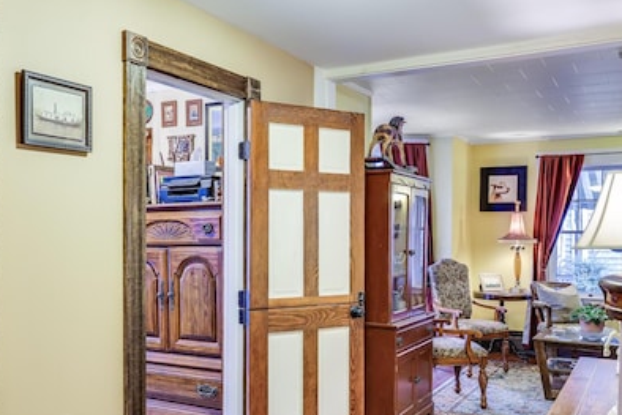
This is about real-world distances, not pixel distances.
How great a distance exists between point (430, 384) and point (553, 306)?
7.69 ft

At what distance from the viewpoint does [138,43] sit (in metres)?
2.56

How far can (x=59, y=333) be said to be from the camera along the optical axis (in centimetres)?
219

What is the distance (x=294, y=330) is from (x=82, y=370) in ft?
4.08

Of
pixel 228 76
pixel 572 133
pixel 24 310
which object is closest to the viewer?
pixel 24 310

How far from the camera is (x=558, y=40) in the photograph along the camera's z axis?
135 inches

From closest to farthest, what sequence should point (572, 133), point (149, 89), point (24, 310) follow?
point (24, 310), point (149, 89), point (572, 133)

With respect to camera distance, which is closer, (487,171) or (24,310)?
(24,310)

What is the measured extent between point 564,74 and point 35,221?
3665 mm

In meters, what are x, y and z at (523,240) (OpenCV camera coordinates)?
(2.38, 0.38, 7.18)

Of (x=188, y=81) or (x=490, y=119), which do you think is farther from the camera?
(x=490, y=119)

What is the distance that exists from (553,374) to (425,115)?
2564 mm

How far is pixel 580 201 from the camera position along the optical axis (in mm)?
7270

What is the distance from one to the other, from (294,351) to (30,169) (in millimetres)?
1679

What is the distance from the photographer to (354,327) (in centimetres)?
349

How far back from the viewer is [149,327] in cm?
380

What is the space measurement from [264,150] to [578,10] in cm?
161

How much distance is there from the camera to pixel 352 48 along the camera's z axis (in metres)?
3.62

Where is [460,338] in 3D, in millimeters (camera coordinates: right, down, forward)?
(1199, 1061, 5079)

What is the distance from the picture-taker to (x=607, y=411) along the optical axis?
7.20 ft

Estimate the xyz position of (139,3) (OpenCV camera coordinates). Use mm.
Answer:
(-710, -838, 2620)

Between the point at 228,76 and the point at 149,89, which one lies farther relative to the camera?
the point at 149,89

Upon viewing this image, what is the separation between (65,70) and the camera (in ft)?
7.40
